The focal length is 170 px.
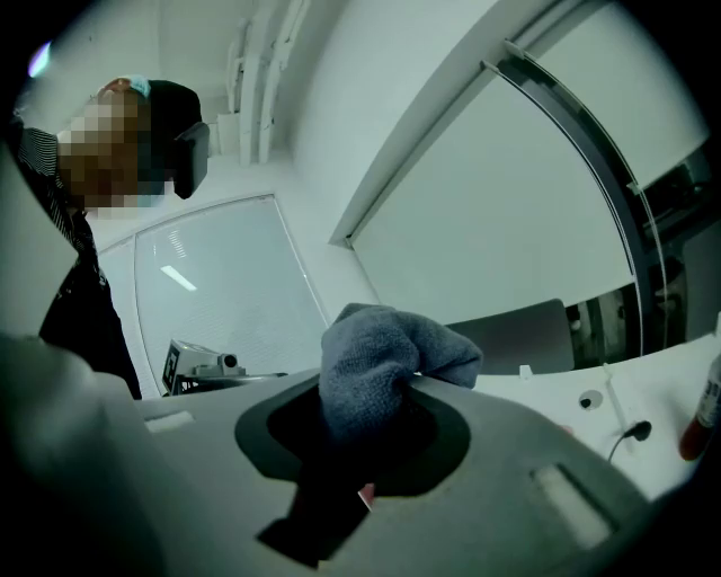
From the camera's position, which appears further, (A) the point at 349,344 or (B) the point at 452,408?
(A) the point at 349,344

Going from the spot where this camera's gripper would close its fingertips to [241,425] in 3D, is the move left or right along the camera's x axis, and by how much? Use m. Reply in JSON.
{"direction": "left", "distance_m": 0.034}

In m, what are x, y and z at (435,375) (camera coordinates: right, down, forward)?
(0.049, 0.057, 0.097)

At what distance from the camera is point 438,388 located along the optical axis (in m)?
0.070

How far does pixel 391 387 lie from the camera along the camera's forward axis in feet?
0.240

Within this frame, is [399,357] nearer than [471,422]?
No

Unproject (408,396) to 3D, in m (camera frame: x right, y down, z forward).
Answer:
(0.024, 0.053, 0.072)

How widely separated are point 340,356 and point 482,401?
6.7 cm

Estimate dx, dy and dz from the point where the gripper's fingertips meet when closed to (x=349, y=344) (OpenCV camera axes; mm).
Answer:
(2, -25, -26)

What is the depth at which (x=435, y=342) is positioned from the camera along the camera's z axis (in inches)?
3.74

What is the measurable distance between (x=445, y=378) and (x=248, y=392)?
0.370 feet

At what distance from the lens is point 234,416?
0.046 metres

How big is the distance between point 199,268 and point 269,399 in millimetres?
1105

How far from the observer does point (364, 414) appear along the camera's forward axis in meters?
0.067

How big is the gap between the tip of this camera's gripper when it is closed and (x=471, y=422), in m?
0.078

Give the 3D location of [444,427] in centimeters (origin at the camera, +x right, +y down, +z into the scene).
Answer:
(3.2, 5.4, 5.0)

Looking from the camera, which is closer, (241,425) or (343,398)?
(241,425)

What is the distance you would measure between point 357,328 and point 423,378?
0.145 ft

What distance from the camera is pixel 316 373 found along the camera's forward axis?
0.298ft

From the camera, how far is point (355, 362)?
0.076 m

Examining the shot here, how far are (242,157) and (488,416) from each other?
185.2 centimetres

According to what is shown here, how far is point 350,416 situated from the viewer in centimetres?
6.9

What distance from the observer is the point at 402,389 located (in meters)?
0.077

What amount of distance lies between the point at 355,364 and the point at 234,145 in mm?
1952
